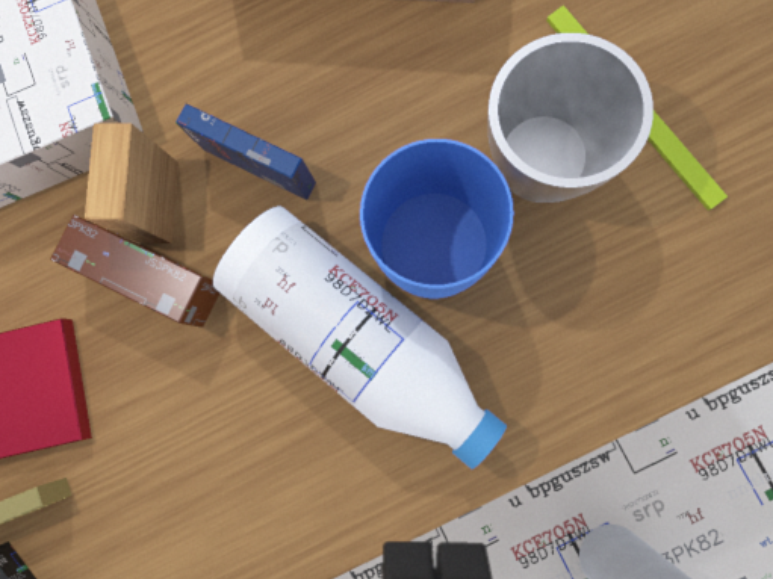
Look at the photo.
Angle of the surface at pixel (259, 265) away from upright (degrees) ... 84
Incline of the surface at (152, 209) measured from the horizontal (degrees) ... 90
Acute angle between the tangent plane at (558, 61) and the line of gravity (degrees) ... 5
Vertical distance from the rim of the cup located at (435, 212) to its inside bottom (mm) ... 85
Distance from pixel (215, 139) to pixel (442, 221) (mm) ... 139
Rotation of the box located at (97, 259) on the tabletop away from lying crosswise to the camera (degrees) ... 25
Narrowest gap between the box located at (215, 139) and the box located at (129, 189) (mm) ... 18
